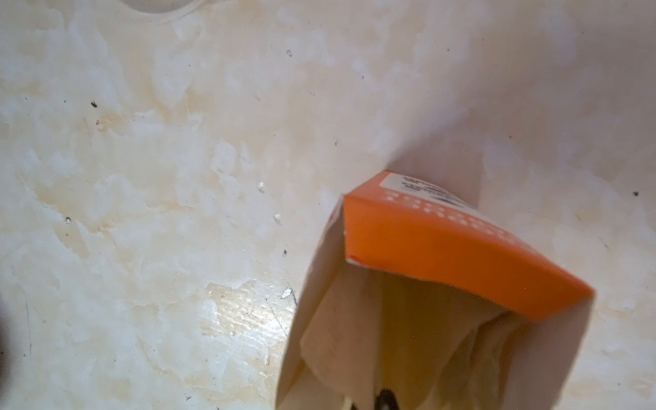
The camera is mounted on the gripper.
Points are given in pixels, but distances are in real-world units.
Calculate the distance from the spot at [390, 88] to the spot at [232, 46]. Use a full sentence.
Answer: The estimated distance from the spot at [232, 46] to the spot at [390, 88] is 8.8 centimeters.
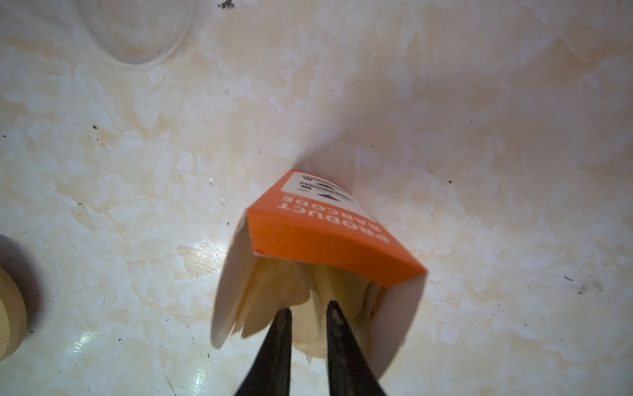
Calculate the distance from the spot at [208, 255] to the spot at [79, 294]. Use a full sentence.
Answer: The estimated distance from the spot at [79, 294] to the spot at [208, 255] is 13.9 centimeters.
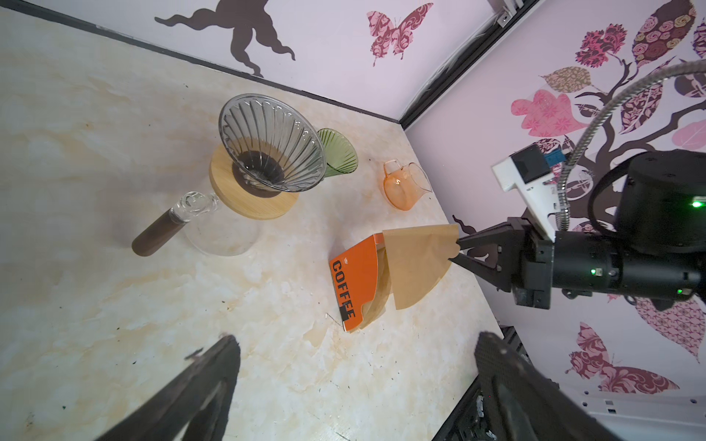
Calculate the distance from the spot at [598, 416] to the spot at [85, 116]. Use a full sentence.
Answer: The estimated distance from the spot at [85, 116] to the spot at [598, 416] is 80.0 centimeters.
